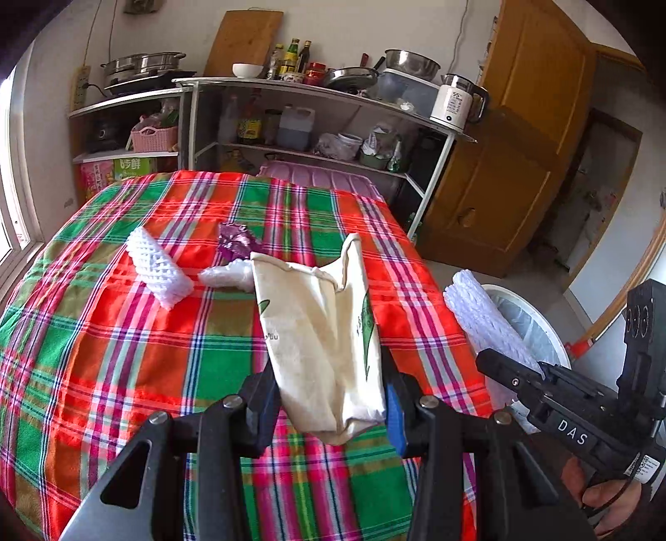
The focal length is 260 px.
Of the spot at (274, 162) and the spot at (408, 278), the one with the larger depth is the spot at (274, 162).
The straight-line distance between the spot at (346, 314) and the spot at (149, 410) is 16.2 cm.
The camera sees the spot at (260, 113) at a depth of 96.7 cm.
